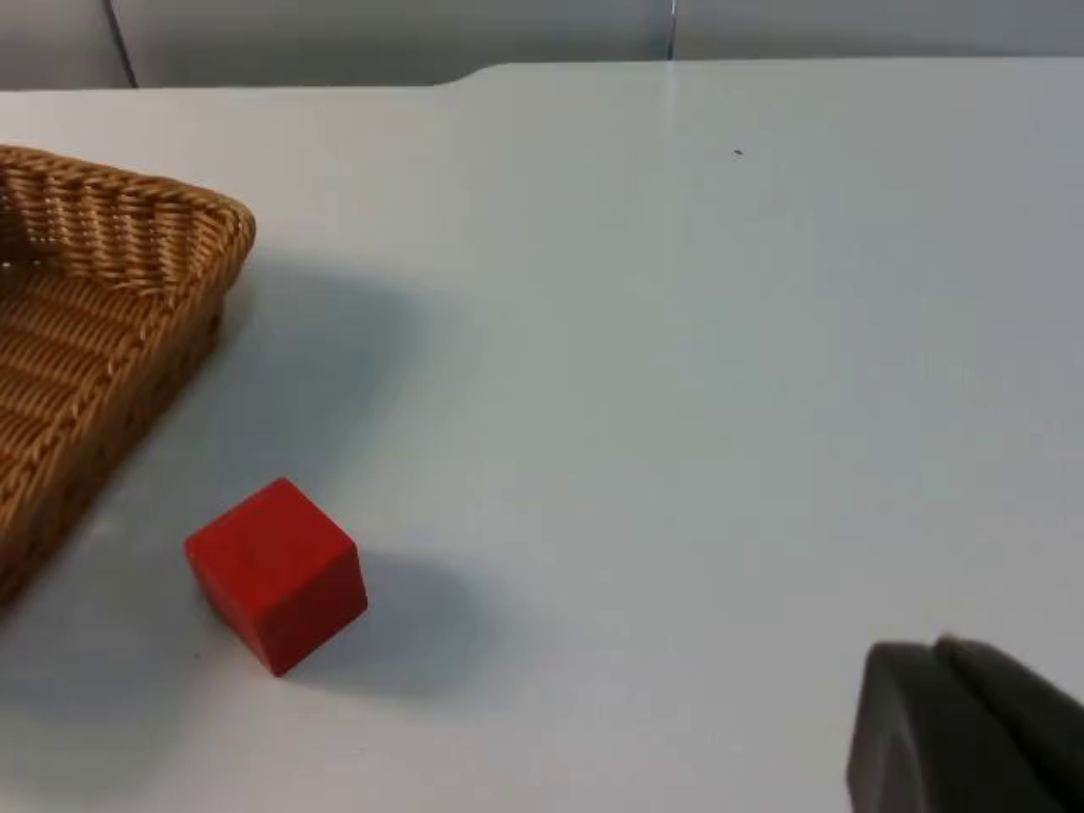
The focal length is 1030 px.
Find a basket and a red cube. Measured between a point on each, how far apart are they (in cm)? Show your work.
Basket: pixel (122, 261), depth ≈ 58.4 cm
Red cube: pixel (276, 568), depth ≈ 41.4 cm
Gap in the image plane ≈ 19.8 cm
Depth gap = 58.4 - 41.4 = 17.0 cm
Straight-line distance = √(gap in the image plane² + depth gap²) = √(19.8² + 17.0²) = 26.1 cm
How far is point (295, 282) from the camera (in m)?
0.604
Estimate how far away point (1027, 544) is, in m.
0.486
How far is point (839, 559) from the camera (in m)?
0.480
